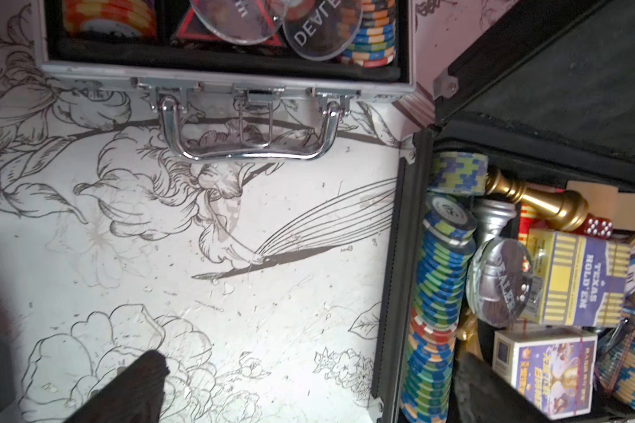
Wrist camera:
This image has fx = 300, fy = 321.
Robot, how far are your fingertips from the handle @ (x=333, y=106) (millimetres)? 138 mm
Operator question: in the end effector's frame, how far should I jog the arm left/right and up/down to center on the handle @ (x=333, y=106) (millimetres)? 13 mm right, 53 mm up
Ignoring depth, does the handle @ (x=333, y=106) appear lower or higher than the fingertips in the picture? higher
